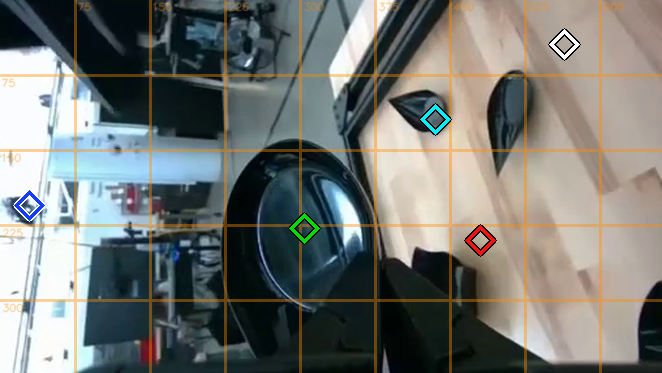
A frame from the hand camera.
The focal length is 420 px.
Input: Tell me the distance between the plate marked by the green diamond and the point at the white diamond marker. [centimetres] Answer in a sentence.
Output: It comes to 32.0cm.
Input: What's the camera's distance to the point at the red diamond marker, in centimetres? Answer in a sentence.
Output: It's roughly 42.6cm from the lens.
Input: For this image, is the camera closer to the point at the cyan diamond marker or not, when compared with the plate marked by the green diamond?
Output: no
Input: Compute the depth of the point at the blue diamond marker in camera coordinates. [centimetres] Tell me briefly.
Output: Close to 441.6cm.
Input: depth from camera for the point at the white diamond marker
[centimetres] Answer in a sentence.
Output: The point at the white diamond marker sits about 34.2cm away.
